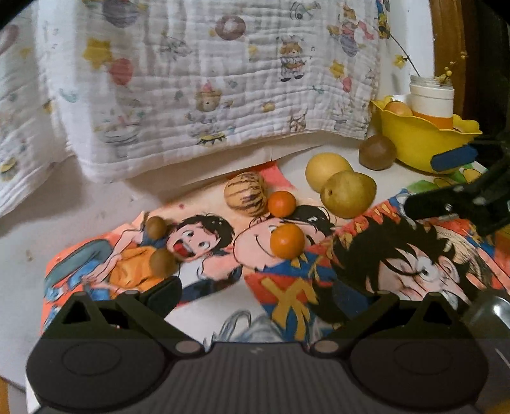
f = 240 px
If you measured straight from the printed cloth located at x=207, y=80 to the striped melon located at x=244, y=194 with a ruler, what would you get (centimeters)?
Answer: approx. 13.6 cm
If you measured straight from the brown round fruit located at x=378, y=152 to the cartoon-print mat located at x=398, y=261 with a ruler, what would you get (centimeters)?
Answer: approx. 20.8 cm
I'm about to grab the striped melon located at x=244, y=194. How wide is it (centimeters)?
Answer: approx. 5.3 cm
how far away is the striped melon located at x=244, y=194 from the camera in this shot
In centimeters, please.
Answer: approx. 26.0 cm
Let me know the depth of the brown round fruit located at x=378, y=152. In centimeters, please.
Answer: approx. 33.3 cm
